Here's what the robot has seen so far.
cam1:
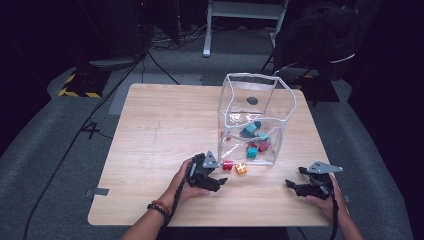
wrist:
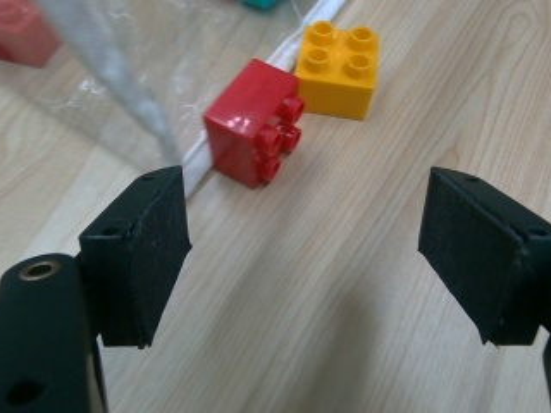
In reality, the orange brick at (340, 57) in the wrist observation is 31 mm wide.
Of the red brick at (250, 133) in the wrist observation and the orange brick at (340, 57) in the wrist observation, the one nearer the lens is the red brick.
